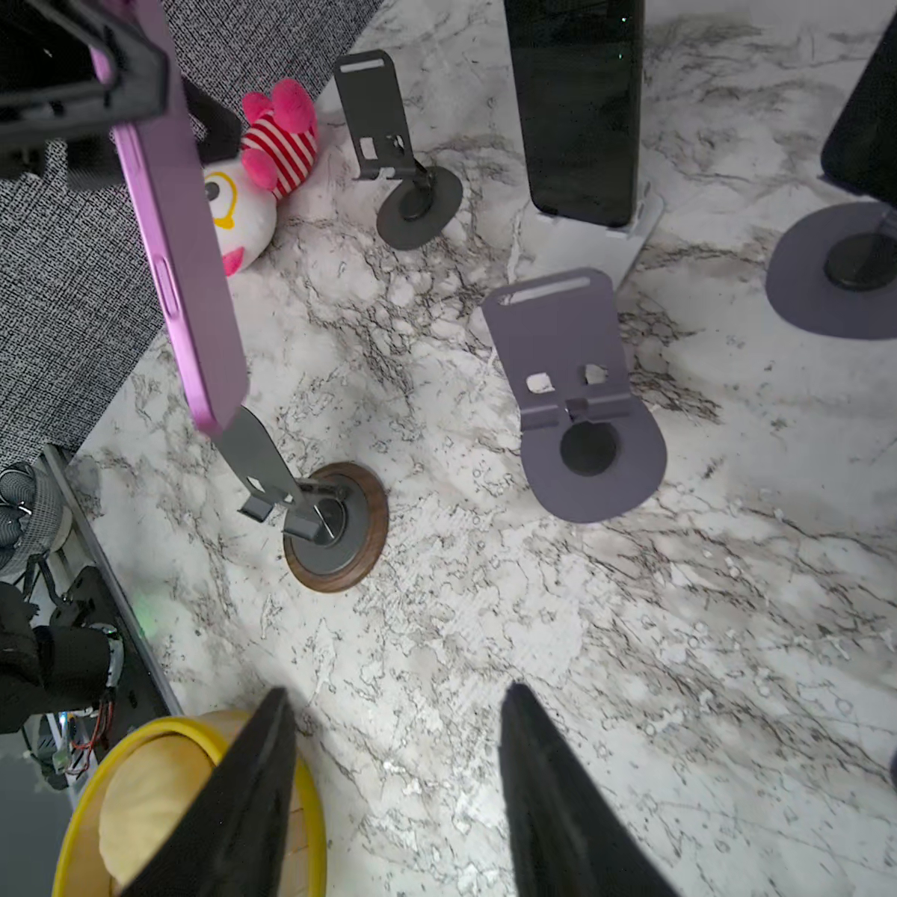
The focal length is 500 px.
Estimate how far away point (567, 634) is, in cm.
28.9
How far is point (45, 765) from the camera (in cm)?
44.8
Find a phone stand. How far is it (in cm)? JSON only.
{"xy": [590, 446], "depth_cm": 31.0}
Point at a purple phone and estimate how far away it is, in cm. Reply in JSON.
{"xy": [162, 170], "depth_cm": 15.9}
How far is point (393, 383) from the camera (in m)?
0.410
